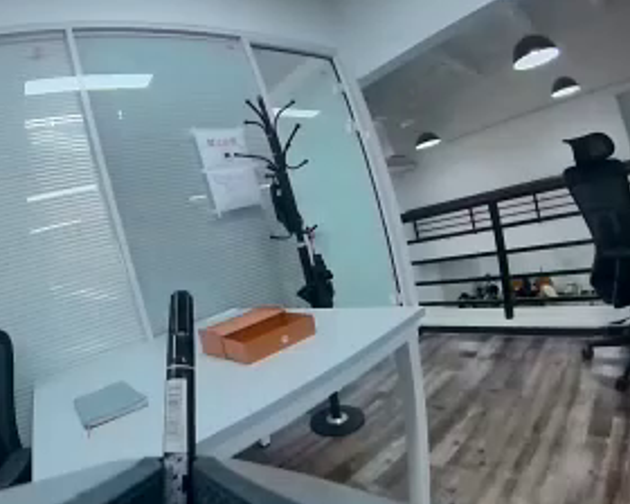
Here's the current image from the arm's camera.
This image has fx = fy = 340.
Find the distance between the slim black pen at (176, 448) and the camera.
about 0.3ft
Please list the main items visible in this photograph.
Table, orange box, notebook, black pen-like object, coat rack, office chairs, pendant lamps, posted paper
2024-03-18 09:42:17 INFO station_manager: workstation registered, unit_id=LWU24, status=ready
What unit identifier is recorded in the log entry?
The recorded unit identifier is LWU24.
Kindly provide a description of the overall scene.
The scene shows an office with a white table, on which an open orange box and a thin pale notebook are placed, while a slender black object stands upright in the foreground. Behind the table are glass partitions with blinds and a black coat rack. To the right, there is a wood-patterned floor, a black office chair, a dark railing and hanging lamps.
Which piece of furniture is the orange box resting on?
The white table
